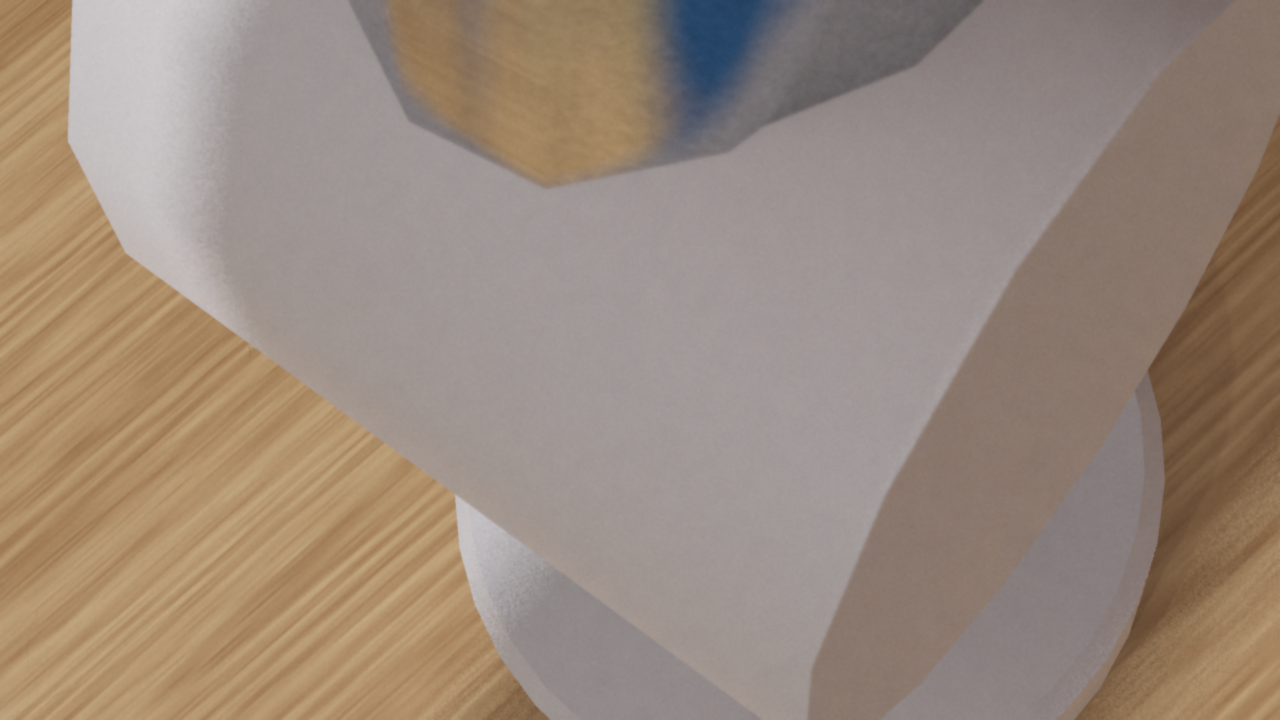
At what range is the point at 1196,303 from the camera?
14.56 inches

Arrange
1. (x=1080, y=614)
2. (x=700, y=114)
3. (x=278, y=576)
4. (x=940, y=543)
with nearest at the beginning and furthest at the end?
(x=700, y=114) < (x=940, y=543) < (x=1080, y=614) < (x=278, y=576)

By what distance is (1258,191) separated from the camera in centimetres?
37.6

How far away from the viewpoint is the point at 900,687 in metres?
0.225

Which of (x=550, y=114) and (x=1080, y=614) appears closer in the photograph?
(x=550, y=114)

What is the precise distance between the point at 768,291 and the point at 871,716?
0.077 metres

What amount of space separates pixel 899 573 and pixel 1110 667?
6.75 inches

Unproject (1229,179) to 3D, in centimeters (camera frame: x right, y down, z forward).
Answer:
(7.7, -2.4, 22.2)

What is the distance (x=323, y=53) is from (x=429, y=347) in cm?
3.5

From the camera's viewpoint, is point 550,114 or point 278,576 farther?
point 278,576

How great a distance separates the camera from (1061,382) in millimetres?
202

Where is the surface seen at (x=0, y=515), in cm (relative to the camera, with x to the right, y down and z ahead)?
(-15.4, 3.7, 40.9)

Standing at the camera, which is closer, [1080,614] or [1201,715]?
[1080,614]

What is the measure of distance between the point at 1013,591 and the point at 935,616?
0.108 m

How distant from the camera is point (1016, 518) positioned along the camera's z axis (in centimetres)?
22.8

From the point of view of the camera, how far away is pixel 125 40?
0.203 metres

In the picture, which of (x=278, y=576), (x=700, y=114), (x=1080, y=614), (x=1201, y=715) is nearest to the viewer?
(x=700, y=114)

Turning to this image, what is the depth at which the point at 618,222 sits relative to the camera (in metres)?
0.172

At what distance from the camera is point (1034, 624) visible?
317 millimetres

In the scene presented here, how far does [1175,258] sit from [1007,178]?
0.072 meters

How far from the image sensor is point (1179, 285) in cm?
23.5

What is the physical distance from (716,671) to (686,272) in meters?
0.052

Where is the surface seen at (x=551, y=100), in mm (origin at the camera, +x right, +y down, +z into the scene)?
(-9, -25, 165)
